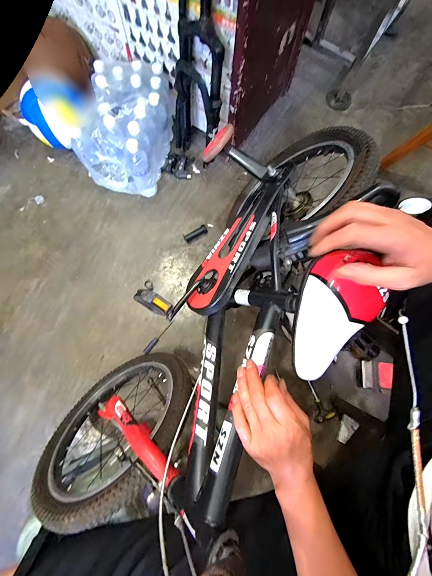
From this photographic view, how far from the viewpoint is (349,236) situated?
0.264m

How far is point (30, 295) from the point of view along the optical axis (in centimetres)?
82.2

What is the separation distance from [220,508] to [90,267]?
0.754 metres

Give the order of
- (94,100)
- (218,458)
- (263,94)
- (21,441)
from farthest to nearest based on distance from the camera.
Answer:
(263,94) → (94,100) → (21,441) → (218,458)

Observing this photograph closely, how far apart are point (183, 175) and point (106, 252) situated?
1.298 ft

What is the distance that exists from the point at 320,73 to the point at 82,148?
3.317 feet

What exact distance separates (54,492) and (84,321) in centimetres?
44.3

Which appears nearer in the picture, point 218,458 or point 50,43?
point 218,458

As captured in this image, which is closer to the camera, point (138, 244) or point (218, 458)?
point (218, 458)

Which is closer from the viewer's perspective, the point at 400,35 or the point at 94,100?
the point at 94,100

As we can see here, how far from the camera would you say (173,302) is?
82.3cm

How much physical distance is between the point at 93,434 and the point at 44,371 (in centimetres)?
24.1

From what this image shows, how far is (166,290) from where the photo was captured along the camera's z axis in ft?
2.731

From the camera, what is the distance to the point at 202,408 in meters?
0.412

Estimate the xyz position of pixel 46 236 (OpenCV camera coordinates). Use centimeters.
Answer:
(-58.3, -17.9, 85.8)

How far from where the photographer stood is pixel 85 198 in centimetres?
88.6

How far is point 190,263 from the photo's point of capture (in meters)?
0.862

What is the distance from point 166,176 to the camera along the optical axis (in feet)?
3.059

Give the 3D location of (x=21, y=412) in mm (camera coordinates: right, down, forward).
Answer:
(-567, 363, 727)

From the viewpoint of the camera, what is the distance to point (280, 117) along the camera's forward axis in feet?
3.397

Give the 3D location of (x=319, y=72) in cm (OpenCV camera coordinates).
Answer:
(43.0, -90.0, 103.9)

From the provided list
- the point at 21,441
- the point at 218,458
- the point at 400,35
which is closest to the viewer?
the point at 218,458

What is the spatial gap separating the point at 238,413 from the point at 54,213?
0.897 m
